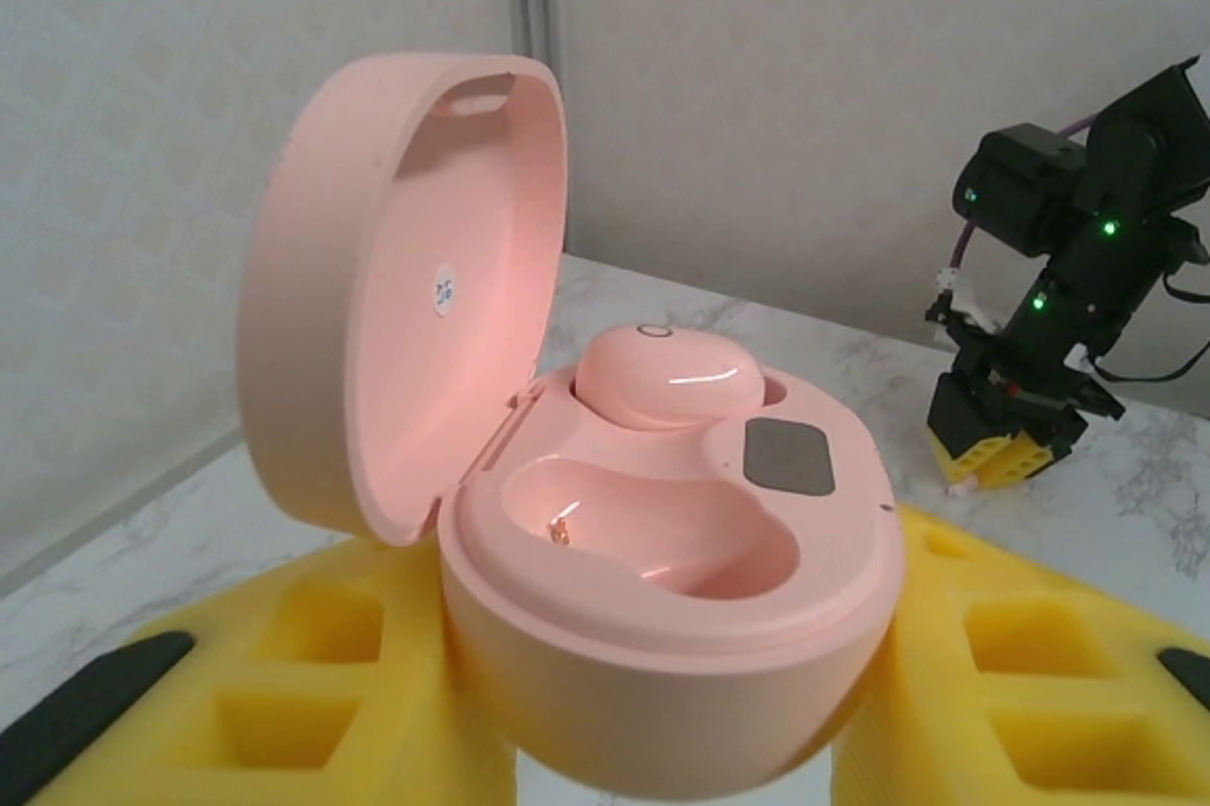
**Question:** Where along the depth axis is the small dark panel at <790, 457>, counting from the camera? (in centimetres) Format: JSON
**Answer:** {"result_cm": 7.8}

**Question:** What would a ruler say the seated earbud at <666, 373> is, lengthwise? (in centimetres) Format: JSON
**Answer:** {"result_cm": 2.1}

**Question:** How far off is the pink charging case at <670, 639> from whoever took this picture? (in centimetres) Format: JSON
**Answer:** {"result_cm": 5.3}

